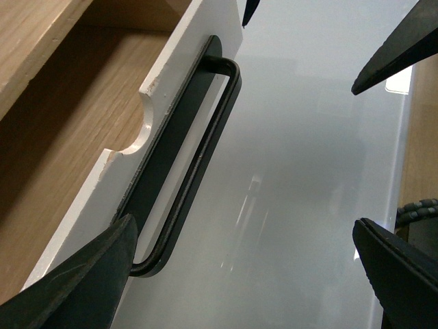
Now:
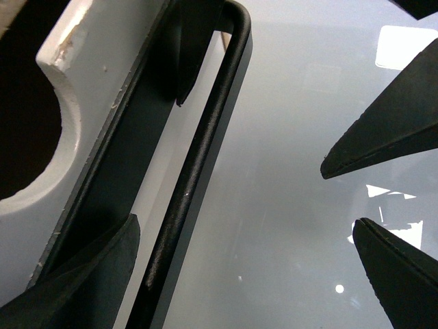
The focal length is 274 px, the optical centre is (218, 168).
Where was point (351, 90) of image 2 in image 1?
[271, 104]
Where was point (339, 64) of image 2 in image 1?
[266, 86]
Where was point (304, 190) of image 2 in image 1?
[229, 170]
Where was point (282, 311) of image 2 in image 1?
[203, 247]
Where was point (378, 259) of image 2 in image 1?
on the gripper
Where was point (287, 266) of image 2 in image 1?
[211, 220]
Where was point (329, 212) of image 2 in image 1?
[243, 184]
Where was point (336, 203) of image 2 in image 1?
[249, 179]
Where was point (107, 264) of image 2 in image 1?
on the gripper
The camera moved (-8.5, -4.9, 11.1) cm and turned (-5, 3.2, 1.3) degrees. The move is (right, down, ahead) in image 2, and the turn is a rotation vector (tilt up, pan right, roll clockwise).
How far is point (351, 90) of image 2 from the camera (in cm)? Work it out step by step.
In image 1: (271, 104)
Lens distortion: small
Without the rotation = (271, 104) rotated by (5, -3.2, -1.3) degrees = (255, 78)
Parallax in x = 255 - 351 = -96 px
Pixels from centre = 255 - 218 = 37 px
Depth = (focal length * move right - pixels from centre * move ahead) / parallax = (274 * (-8.5) - 37 * 11.1) / (-96) = (-2329 - 410.7) / (-96) = -2739.7 / (-96) = 28.5 cm
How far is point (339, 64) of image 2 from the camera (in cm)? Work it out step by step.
In image 1: (266, 86)
Lens distortion: small
Without the rotation = (266, 86) rotated by (5, -3.2, -1.3) degrees = (249, 59)
Parallax in x = 249 - 339 = -90 px
Pixels from centre = 249 - 218 = 31 px
Depth = (focal length * move right - pixels from centre * move ahead) / parallax = (274 * (-8.5) - 31 * 11.1) / (-90) = (-2329 - 344.1) / (-90) = -2673.1 / (-90) = 29.7 cm
